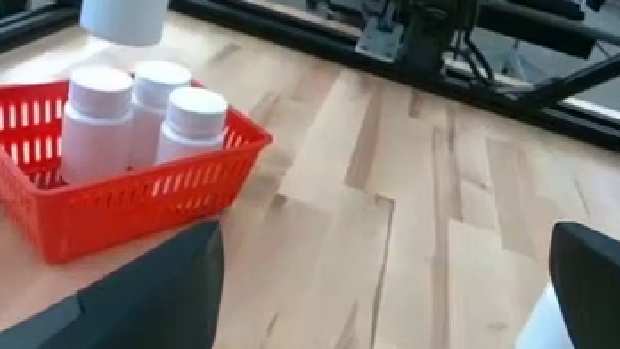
camera distance: the red basket at (141, 212) less than the spot at (187, 321)? Return a boolean. false
The spot at (512, 214) — depth, in cm? A rough figure will do. Just the number. 49
Estimate how far the red basket at (141, 212) lies from the spot at (163, 173) in the physical scene. Report lengths in cm. A rough figure will do. Just the number. 3
What's the camera's distance to the spot at (177, 193), in cm? A rough figure will do. Just the number. 34
Camera-to-spot at (177, 6) range, in cm? A rough figure will do. Just the number. 72
Is the spot at (522, 159) nearer than 40 cm to the camera or not? Return a boolean. false
